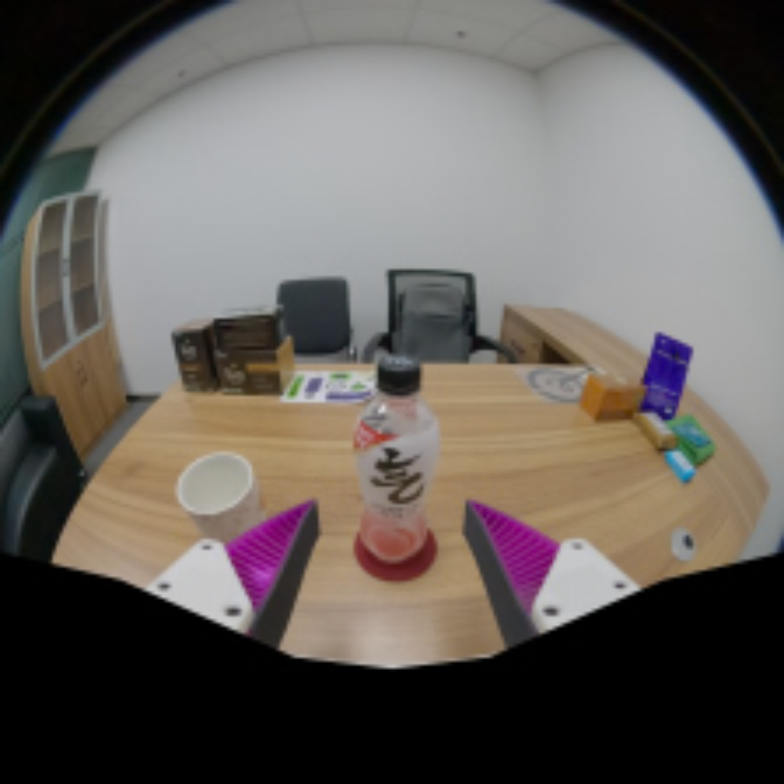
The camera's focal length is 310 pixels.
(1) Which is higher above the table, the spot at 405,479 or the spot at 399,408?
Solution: the spot at 399,408
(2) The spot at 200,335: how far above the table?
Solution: 13.7 cm
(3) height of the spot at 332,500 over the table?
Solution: 0.0 cm
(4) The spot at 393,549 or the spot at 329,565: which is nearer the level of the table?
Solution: the spot at 329,565
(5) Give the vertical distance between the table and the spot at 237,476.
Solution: 6.4 cm
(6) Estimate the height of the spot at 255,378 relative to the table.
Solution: 4.2 cm
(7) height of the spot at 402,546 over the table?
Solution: 4.3 cm
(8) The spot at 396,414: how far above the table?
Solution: 18.2 cm
